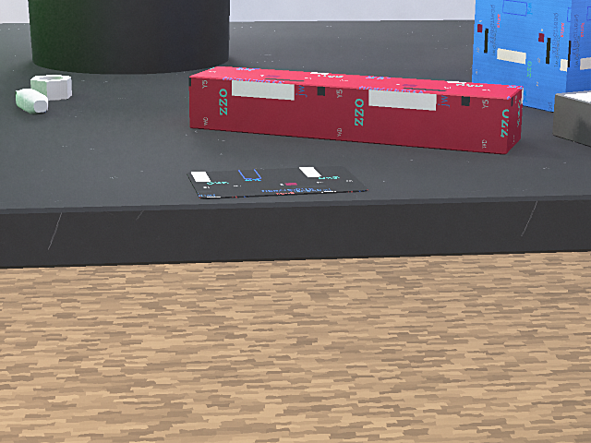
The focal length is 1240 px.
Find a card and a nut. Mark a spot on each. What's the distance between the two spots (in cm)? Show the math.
Card: pixel (274, 182), depth ≈ 64.1 cm
Nut: pixel (53, 86), depth ≈ 86.3 cm
Offset across the image ≈ 17.4 cm
Depth offset = 86.3 - 64.1 = 22.2 cm
Distance = sqrt(offset across the image^2 + depth offset^2) = sqrt(17.4^2 + 22.2^2) = 28.2 cm
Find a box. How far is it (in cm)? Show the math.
Location: (358, 108)
Edge pixels: (190, 98), (520, 120)
Size in the image = sqrt((520 - 190)^2 + (120 - 98)^2) = 331 px
Physical size ≈ 20.2 cm
Depth = focal length * physical size / size in the image = 1240 * 20.2 / 331 = 75.7 cm
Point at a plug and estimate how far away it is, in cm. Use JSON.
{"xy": [31, 101], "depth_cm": 80.8}
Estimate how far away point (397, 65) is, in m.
1.028
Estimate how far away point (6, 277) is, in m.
3.327
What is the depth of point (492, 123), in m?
0.707
